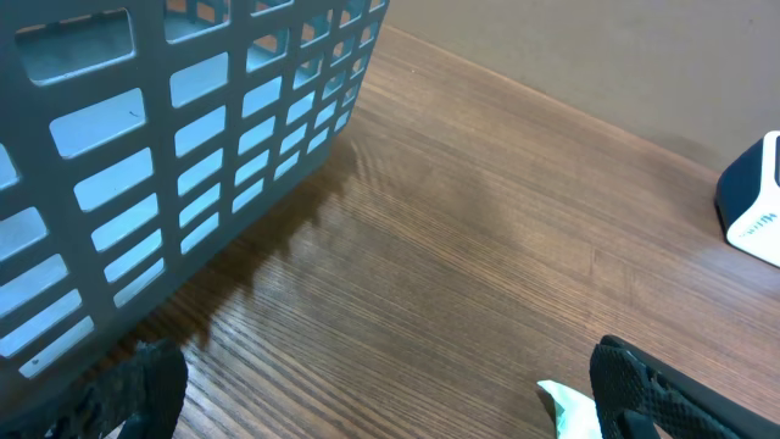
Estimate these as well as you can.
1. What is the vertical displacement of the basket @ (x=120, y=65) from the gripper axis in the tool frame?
2.5 in up
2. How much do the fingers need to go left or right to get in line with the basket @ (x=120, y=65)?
2.9 in to the left
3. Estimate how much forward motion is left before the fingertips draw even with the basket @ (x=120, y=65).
1.7 in
